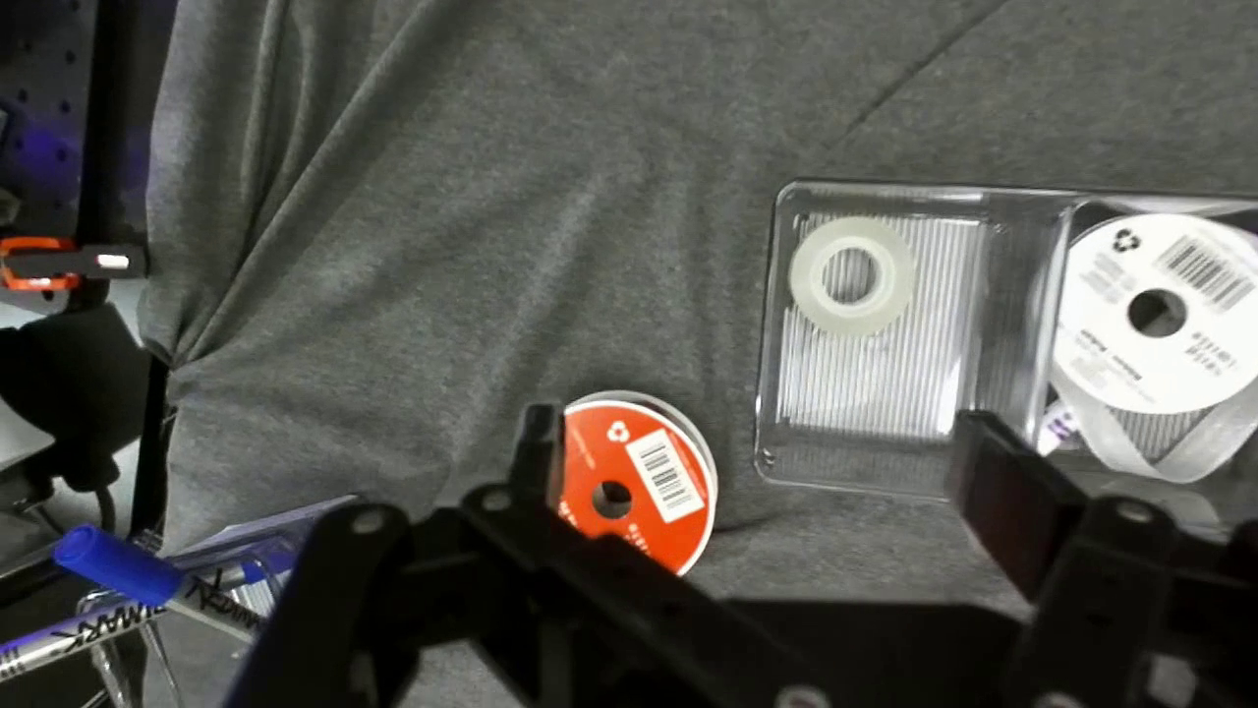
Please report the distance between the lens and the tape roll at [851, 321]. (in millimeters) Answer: The tape roll at [851, 321] sits about 347 millimeters away.
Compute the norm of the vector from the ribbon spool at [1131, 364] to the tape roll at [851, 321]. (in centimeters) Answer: Approximately 12.2 centimeters.
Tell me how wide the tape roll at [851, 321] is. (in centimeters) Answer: Around 5.9 centimeters across.
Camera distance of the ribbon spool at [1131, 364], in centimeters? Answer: It's roughly 32.3 centimeters from the lens.
